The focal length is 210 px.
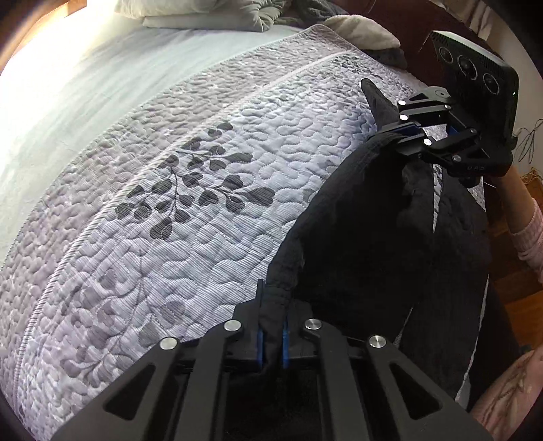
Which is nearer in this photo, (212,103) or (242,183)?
(242,183)

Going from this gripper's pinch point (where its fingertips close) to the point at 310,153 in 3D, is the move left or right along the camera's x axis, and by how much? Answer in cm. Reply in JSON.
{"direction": "right", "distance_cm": 3.8}

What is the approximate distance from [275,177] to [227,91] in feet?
0.54

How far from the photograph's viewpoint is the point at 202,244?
0.14 metres

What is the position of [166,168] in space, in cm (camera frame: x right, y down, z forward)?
(-9.4, -5.6, 16.4)

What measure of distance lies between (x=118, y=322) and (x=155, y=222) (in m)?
0.08

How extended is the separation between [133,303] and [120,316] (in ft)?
0.05

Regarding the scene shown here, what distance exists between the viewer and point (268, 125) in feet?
0.67

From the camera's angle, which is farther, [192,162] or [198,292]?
[192,162]

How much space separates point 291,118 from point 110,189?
204 mm

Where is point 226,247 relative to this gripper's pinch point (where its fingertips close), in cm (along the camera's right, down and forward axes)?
(-3.1, -2.3, 1.1)

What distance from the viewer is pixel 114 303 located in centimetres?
10.8

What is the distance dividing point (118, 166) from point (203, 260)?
0.14 metres

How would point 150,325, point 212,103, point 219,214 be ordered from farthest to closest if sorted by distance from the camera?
point 212,103
point 219,214
point 150,325

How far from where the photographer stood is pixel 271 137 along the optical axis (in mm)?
195

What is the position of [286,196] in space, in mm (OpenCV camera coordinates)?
(12, -28, 166)

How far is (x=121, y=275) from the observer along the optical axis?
11.8cm

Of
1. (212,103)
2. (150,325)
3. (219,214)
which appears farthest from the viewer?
(212,103)

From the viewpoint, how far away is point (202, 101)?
0.21 metres

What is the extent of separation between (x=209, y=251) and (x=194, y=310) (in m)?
0.04

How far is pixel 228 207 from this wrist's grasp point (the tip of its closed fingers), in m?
0.07

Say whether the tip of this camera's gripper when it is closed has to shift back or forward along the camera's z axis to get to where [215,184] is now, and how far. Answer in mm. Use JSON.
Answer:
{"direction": "forward", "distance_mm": 33}

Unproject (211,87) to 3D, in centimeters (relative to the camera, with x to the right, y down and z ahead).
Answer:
(-8.3, -20.0, 23.1)

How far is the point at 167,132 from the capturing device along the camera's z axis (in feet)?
0.61

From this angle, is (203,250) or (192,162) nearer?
(203,250)

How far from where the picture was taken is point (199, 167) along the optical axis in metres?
0.17

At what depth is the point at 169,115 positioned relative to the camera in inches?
7.86
